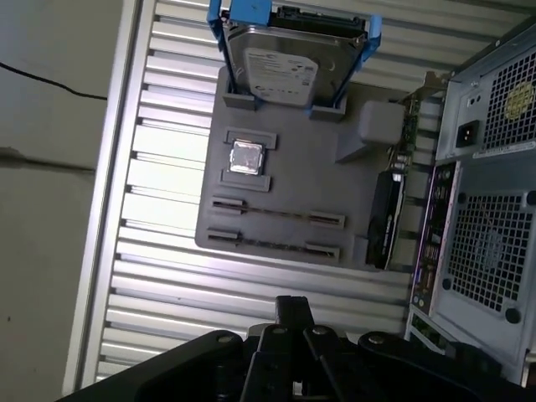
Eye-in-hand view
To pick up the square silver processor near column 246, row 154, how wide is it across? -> 36mm
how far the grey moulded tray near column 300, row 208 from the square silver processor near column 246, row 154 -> 84mm
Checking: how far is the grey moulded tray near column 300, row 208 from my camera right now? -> 370mm
